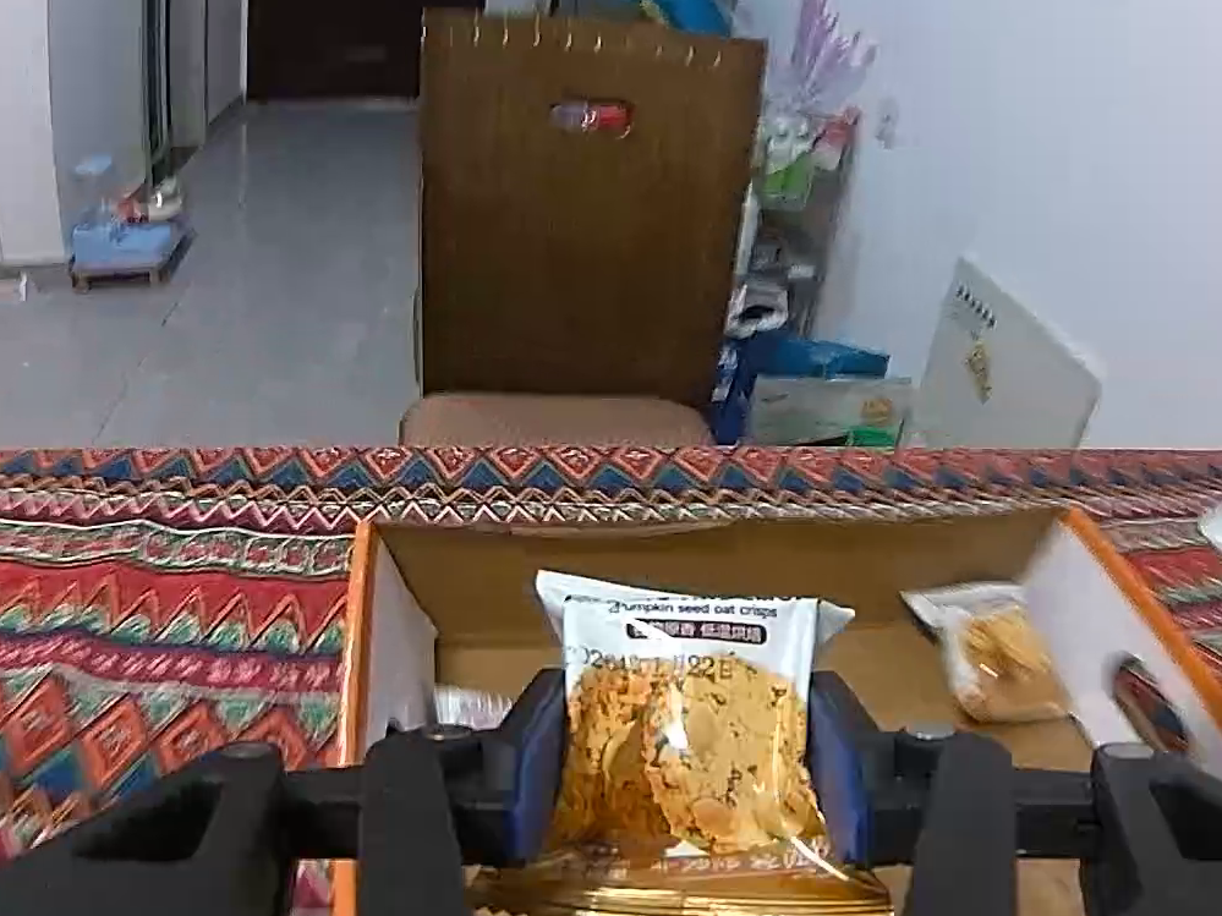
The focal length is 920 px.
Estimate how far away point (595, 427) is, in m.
1.050
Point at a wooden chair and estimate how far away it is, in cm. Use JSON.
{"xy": [577, 231], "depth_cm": 101.2}
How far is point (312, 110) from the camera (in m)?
3.877
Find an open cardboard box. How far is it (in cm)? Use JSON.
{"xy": [388, 635], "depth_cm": 31.6}
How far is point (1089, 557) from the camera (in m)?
0.402
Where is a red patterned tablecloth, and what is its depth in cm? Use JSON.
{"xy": [27, 598], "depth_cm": 34.7}
